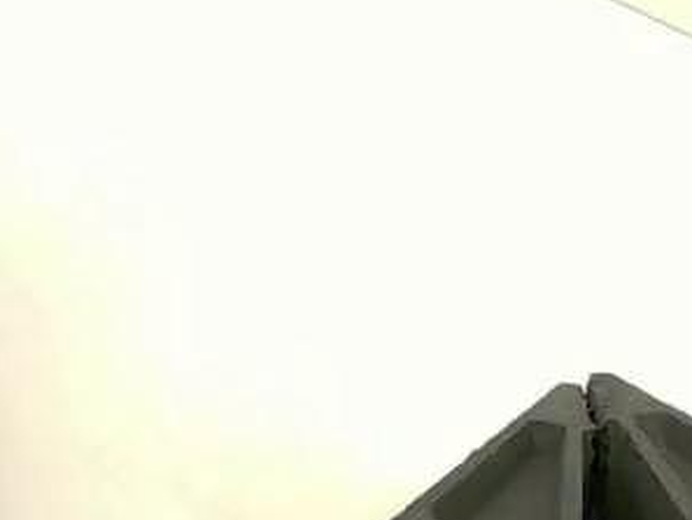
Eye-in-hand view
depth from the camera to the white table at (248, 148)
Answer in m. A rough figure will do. Approximately 0.63 m
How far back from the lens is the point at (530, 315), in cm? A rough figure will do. Approximately 54 cm
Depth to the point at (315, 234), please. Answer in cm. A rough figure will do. Approximately 59 cm
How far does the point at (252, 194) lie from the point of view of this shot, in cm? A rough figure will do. Approximately 61 cm
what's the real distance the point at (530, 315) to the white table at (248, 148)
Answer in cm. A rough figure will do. Approximately 21 cm
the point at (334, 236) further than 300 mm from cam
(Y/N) Y
